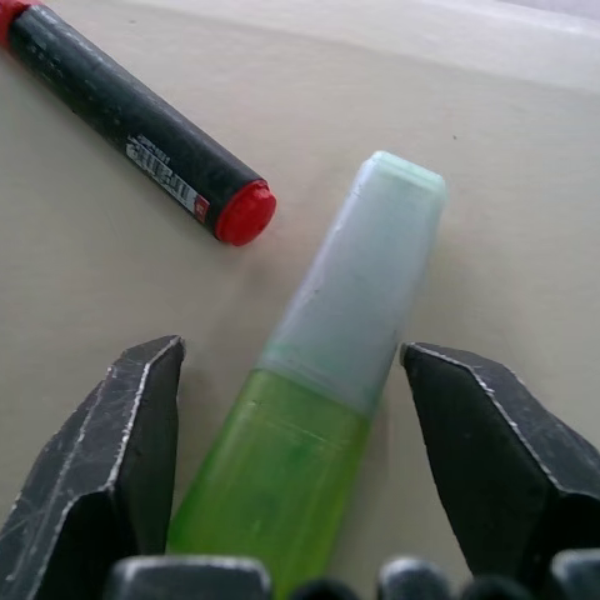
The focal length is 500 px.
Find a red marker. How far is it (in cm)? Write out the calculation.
Location: (124, 118)
Opposite edges: (97, 131), (141, 82)
Apparent size = √((141 - 97)² + (131 - 82)²) = 66 px
True size ≈ 1.7 cm
Depth = focal length × true size / apparent size = 500 × 1.7 / 66 = 12.9 cm
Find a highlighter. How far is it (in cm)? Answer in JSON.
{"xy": [318, 411], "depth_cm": 9.2}
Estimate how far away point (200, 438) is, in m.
0.100
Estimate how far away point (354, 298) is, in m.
0.106
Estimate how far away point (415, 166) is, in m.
0.128
